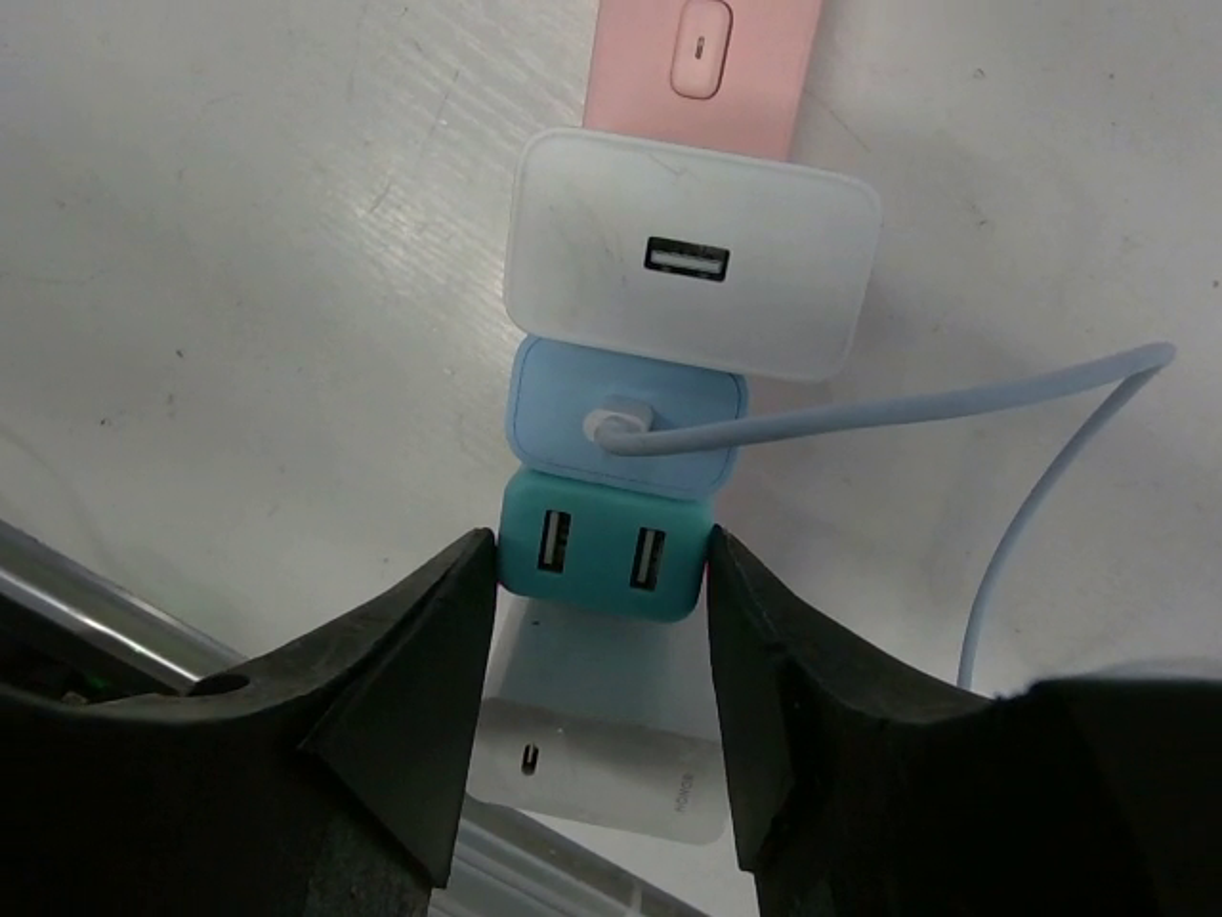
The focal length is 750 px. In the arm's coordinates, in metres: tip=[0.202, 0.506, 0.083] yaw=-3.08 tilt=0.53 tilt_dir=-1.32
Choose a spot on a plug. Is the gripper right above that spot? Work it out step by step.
Plug: pixel (587, 545)
Where the gripper would land: (599, 547)
Gap right in the image ≈ -0.001 m
Gap up in the image ≈ 0.005 m
Image right, in the arm's axes = (cos(yaw), sin(yaw)) = (cos(-3.08), sin(-3.08)) = (-0.998, -0.062)
Image up, in the arm's axes = (-sin(yaw), cos(yaw)) = (0.062, -0.998)
Move = gap right × image right + gap up × image up = -0.001 × (-0.998, -0.062) + 0.005 × (0.062, -0.998) = (0.001, -0.005) m
Target = tip + move = (0.202, 0.506) + (0.001, -0.005) = (0.203, 0.501) m
Distance to move = √(0.001² + (-0.005)²) = 0.005 m
Lined up (within 0.02 m)? 0.005 < 0.02, so yes
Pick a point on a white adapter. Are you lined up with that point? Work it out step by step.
White adapter: pixel (673, 253)
Where the gripper would land: (599, 547)
Gap right in the image ≈ 0.015 m
Gap up in the image ≈ 0.058 m
Image right, in the arm's axes = (cos(yaw), sin(yaw)) = (cos(-3.08), sin(-3.08)) = (-0.998, -0.062)
Image up, in the arm's axes = (-sin(yaw), cos(yaw)) = (0.062, -0.998)
Move = gap right × image right + gap up × image up = 0.015 × (-0.998, -0.062) + 0.058 × (0.062, -0.998) = (-0.011, -0.059) m
Target = tip + move = (0.202, 0.506) + (-0.011, -0.059) = (0.191, 0.447) m
Distance to move = √((-0.011)² + (-0.059)²) = 0.060 m
Lined up (within 0.02 m)? 0.060 ≥ 0.02, so no
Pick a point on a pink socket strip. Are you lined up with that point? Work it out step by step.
Pink socket strip: pixel (707, 75)
Where the gripper would land: (599, 547)
Gap right in the image ≈ 0.018 m
Gap up in the image ≈ 0.088 m
Image right, in the arm's axes = (cos(yaw), sin(yaw)) = (cos(-3.08), sin(-3.08)) = (-0.998, -0.062)
Image up, in the arm's axes = (-sin(yaw), cos(yaw)) = (0.062, -0.998)
Move = gap right × image right + gap up × image up = 0.018 × (-0.998, -0.062) + 0.088 × (0.062, -0.998) = (-0.013, -0.089) m
Target = tip + move = (0.202, 0.506) + (-0.013, -0.089) = (0.189, 0.417) m
Distance to move = √((-0.013)² + (-0.089)²) = 0.090 m
Lined up (within 0.02 m)? 0.090 ≥ 0.02, so no
